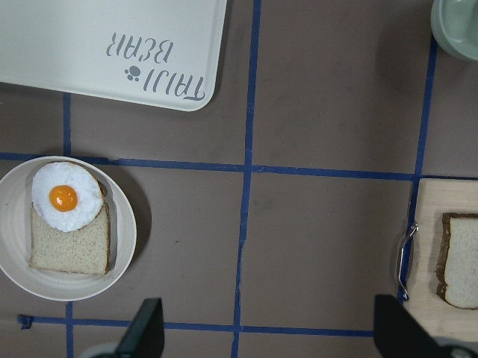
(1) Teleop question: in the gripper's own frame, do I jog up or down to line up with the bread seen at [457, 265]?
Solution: down
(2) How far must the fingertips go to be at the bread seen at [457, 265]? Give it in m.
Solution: 0.43
